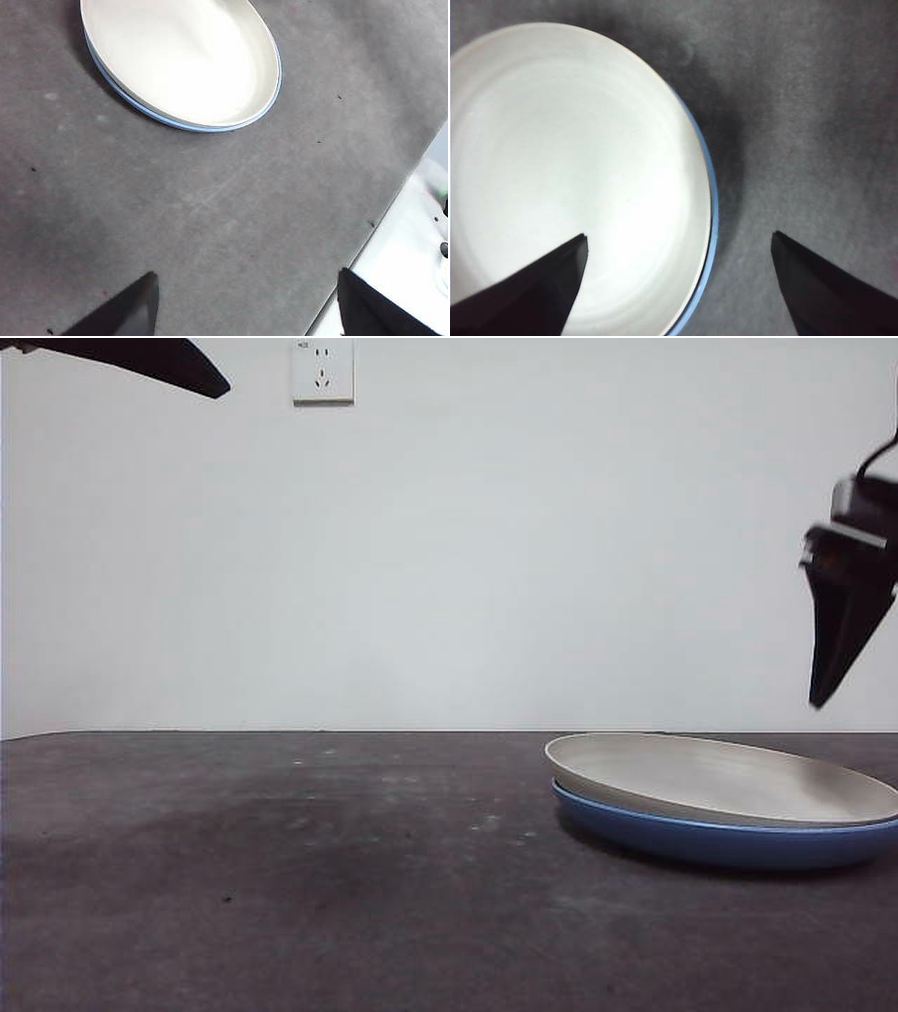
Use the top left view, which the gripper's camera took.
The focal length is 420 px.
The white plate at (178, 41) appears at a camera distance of 18 in.
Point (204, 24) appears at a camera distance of 19 in.
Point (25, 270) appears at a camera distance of 12 in.
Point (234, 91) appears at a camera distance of 18 in.
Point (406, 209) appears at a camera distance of 19 in.
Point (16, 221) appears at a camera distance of 13 in.
